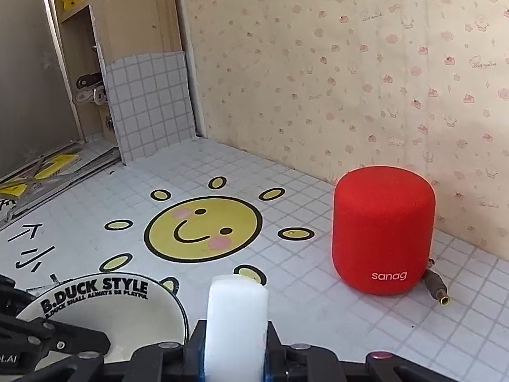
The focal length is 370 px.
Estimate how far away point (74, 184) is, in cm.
51.1
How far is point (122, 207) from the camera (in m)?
0.43
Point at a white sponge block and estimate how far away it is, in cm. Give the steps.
Location: (236, 314)
Edge pixels: (204, 351), (264, 353)
Apparent size = √((264 - 204)² + (353 - 351)²) = 60 px
Actual size ≈ 1.7 cm
Distance from the camera = focal length · actual size / apparent size = 370 · 1.7 / 60 = 10.5 cm
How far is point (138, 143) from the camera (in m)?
0.54
